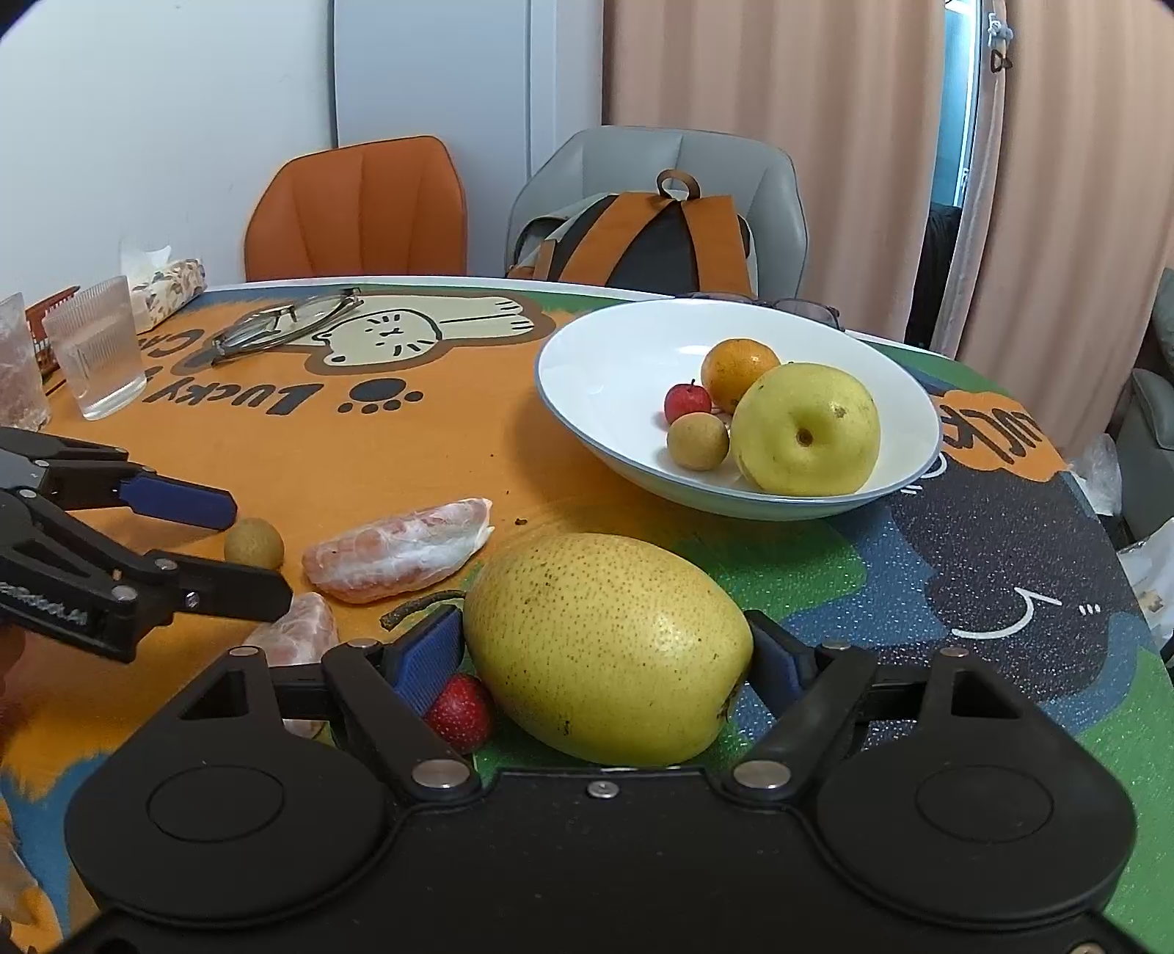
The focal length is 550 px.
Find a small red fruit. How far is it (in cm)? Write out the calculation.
Pixel: (687, 398)
Edges: (663, 407), (708, 394)
Apparent span = sqrt((708 - 663)^2 + (407 - 394)^2) = 47 px
Real span ≈ 2.3 cm
Distance = focal length * real span / apparent span = 550 * 2.3 / 47 = 26.9 cm
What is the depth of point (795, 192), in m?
0.670
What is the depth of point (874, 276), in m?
1.286
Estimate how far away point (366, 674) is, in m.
0.078
